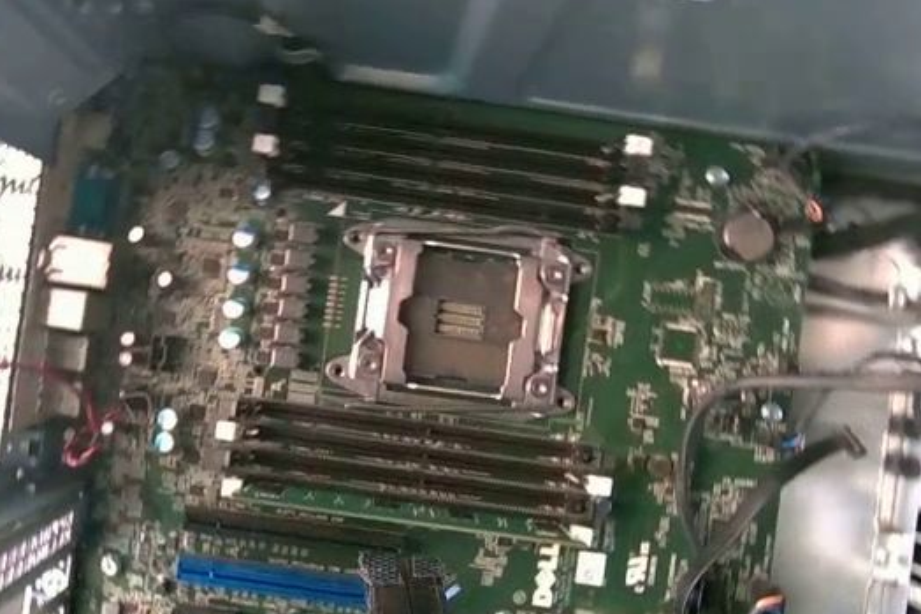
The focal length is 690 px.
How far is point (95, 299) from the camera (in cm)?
27.2
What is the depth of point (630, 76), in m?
0.248
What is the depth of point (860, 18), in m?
0.185
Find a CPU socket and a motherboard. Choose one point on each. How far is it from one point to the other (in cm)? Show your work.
CPU socket: pixel (461, 310), depth ~ 28.7 cm
Motherboard: pixel (417, 324), depth ~ 28.5 cm
Gap across the image ~ 1.9 cm
Depth gap = 28.7 - 28.5 = 0.2 cm
Straight-line distance = sqrt(gap across the image**2 + depth gap**2) = sqrt(1.9**2 + 0.2**2) = 1.9 cm
